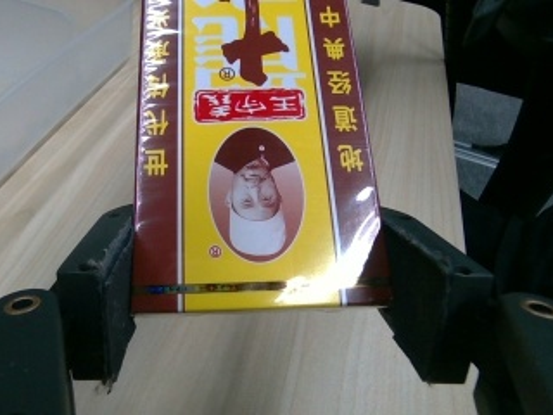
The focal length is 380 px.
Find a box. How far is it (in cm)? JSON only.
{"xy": [258, 223], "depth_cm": 8.7}
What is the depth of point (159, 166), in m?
0.091
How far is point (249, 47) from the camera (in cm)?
10.0
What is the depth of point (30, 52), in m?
0.251
